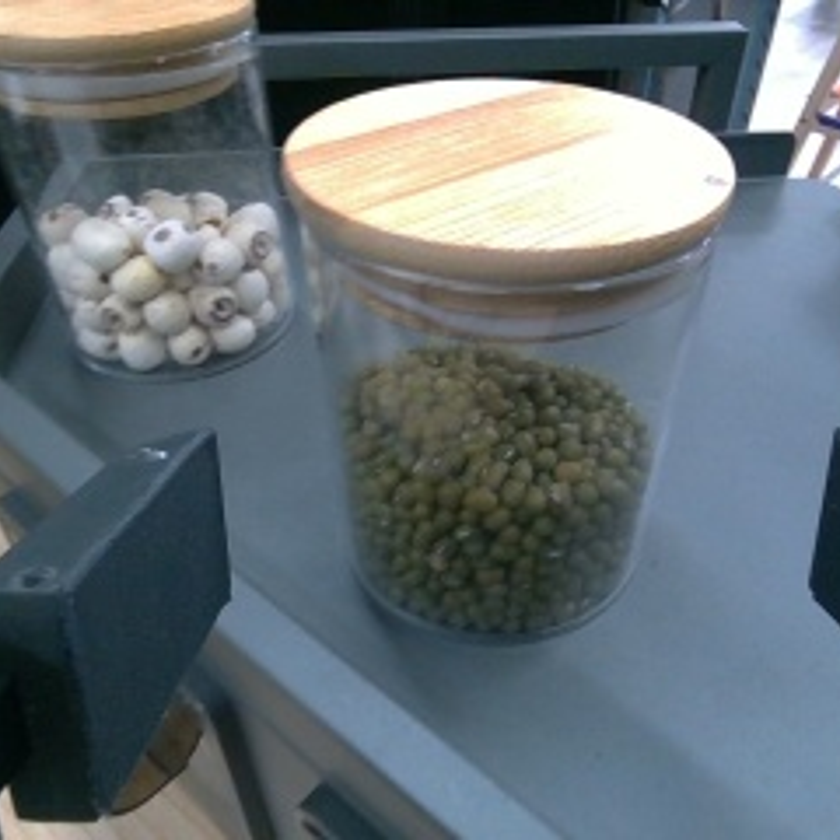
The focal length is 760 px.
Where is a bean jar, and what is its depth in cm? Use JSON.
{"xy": [505, 369], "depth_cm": 12.4}
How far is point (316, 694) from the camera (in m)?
0.13
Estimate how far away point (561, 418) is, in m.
0.13
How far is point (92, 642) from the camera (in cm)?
6.7
